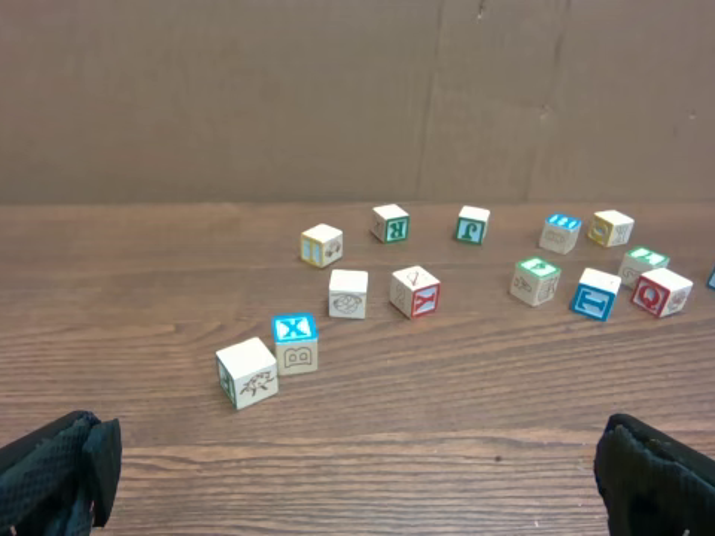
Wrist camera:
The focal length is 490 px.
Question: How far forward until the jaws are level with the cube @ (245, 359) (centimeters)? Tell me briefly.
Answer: About 18.7 centimetres.

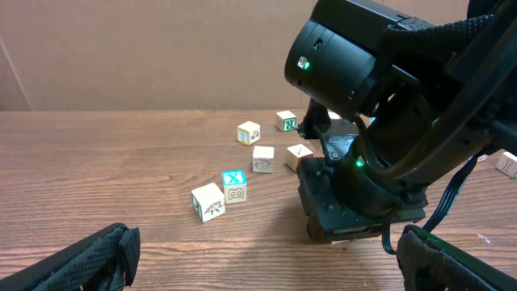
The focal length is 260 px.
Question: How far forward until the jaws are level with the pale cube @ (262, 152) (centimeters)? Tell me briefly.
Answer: About 28.5 centimetres.

